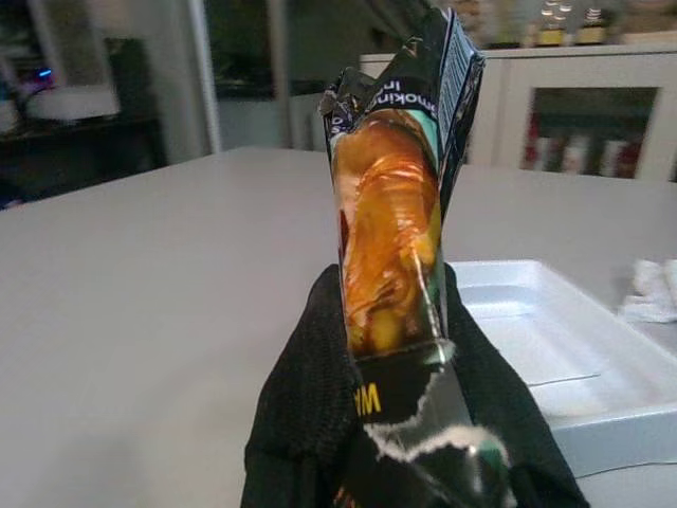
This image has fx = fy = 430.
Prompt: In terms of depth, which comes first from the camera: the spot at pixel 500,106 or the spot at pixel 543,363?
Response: the spot at pixel 543,363

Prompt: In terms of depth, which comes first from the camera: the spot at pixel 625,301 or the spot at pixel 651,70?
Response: the spot at pixel 625,301

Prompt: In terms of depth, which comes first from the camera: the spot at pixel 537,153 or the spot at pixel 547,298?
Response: the spot at pixel 547,298

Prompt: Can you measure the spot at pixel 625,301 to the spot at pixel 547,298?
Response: 8.9 centimeters

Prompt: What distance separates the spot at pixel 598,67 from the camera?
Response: 89.8 centimeters

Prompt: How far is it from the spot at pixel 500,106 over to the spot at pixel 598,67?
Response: 20.4 centimeters

